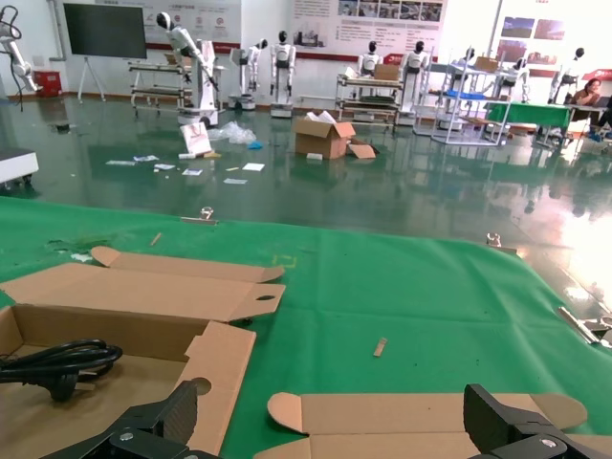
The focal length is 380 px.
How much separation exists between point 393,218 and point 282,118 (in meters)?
3.489

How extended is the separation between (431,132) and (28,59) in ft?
18.820

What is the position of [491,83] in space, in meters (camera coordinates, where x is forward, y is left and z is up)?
(4.726, -2.341, 1.889)

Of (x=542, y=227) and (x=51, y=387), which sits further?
(x=542, y=227)

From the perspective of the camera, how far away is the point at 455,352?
0.454m

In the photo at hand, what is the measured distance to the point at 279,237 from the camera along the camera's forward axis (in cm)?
71.0

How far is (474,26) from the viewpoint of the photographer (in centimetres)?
507.6

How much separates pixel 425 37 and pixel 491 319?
18.785 ft

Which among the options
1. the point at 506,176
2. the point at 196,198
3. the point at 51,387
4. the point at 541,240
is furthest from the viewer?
the point at 506,176

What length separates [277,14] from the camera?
5340 mm

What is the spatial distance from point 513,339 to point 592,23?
625.6 centimetres

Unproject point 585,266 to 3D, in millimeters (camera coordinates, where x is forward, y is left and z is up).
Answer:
(2254, -1690, -209)

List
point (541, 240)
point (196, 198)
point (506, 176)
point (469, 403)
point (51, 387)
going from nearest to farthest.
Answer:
point (469, 403), point (51, 387), point (541, 240), point (196, 198), point (506, 176)

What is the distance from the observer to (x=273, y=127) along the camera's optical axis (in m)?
5.148

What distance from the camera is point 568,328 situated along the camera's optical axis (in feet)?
1.665

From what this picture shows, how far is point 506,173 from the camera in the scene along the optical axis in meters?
3.925

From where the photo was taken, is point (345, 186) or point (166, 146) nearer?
point (345, 186)

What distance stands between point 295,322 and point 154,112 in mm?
5752

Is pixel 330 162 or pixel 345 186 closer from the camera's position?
pixel 345 186

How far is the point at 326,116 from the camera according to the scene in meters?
4.129

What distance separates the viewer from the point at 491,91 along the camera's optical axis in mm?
4784

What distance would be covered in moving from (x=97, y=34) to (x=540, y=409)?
6.631 m

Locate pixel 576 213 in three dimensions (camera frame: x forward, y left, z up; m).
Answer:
(3.063, -2.216, 0.151)
